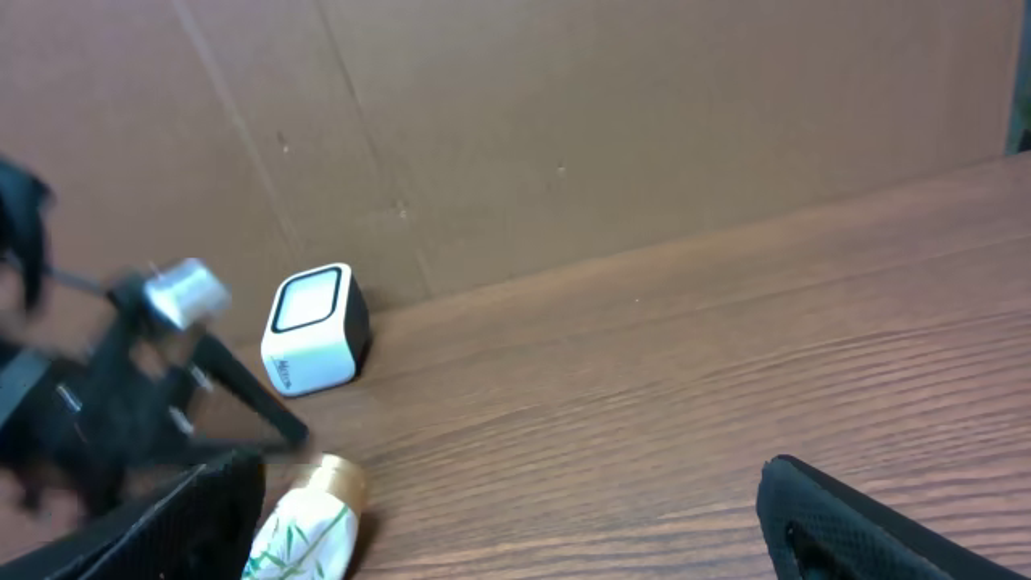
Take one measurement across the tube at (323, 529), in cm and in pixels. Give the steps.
Real size ≈ 5.2 cm
Edge pixels: (273, 511), (355, 541)
Apparent size = √((355 - 273)² + (541 - 511)²) = 87 px
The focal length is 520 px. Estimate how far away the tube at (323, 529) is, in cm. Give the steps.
Depth = focal length × real size / apparent size = 520 × 5.2 / 87 = 31.1 cm
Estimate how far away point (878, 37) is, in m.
0.527
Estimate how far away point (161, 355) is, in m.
0.303
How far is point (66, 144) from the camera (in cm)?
60.5
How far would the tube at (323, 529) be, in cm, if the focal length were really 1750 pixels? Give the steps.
Depth = focal length × real size / apparent size = 1750 × 5.2 / 87 = 104.6 cm
